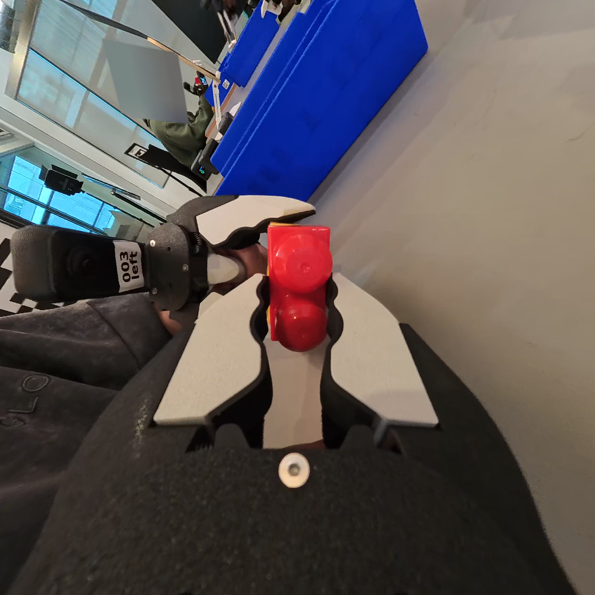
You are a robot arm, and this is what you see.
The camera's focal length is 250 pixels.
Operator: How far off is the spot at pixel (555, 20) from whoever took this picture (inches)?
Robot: Around 6.8 in.
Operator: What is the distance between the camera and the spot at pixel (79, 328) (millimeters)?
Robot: Around 353 mm.
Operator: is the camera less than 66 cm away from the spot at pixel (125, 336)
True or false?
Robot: True.
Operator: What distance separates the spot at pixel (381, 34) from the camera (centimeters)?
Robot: Around 24.2 cm.
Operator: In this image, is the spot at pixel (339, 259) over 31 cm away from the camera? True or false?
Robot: False.
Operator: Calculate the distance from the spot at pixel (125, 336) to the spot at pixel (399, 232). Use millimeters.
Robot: Around 399 mm.
